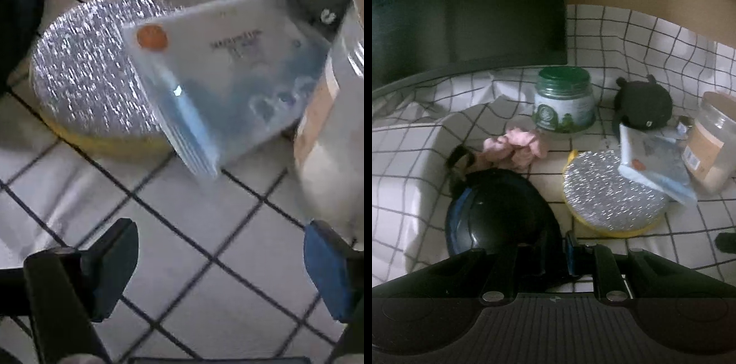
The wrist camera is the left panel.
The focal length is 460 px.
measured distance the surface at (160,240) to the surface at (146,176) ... 3.3 cm
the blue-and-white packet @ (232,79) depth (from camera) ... 21.5 cm
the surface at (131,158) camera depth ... 22.2 cm
